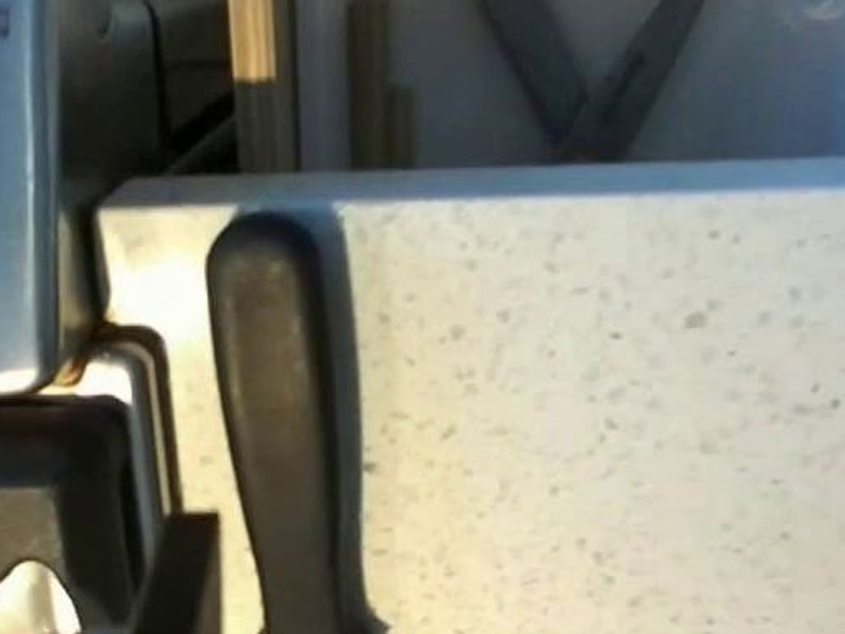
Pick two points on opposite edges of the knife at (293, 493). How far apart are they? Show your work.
True span ≈ 2.7 cm
Edge pixels: (241, 500), (346, 487)
Apparent span = √((346 − 241)² + (500 − 487)²) = 106 px
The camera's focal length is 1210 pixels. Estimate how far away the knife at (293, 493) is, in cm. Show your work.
Depth = focal length × true span ÷ apparent span = 1210 × 2.7 ÷ 106 = 30.8 cm
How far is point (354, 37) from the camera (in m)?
0.408
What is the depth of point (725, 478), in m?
0.306
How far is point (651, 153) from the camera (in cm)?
41.2
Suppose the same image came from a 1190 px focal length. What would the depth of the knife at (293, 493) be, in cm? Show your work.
Depth = focal length × true span ÷ apparent span = 1190 × 2.7 ÷ 106 = 30.3 cm
